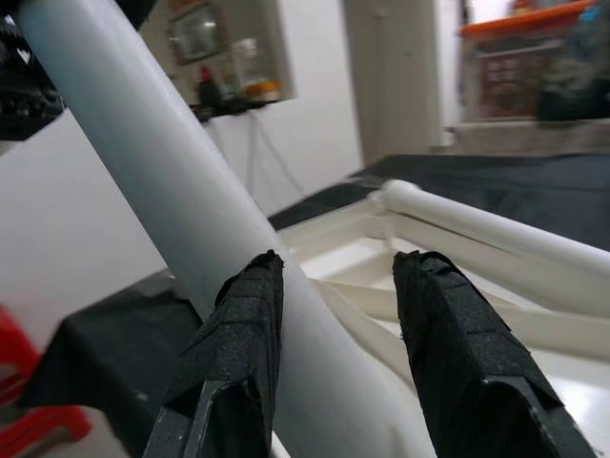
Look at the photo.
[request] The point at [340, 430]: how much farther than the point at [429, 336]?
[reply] Approximately 2.4 centimetres.
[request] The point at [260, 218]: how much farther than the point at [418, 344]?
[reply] Approximately 5.2 centimetres.
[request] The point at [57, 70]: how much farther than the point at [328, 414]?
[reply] Approximately 3.3 centimetres.
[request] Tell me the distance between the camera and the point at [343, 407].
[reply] Approximately 10.2 centimetres.
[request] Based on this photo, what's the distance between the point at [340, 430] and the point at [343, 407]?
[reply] Approximately 0.6 centimetres.
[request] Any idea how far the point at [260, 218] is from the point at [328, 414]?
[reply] Approximately 6.6 centimetres.
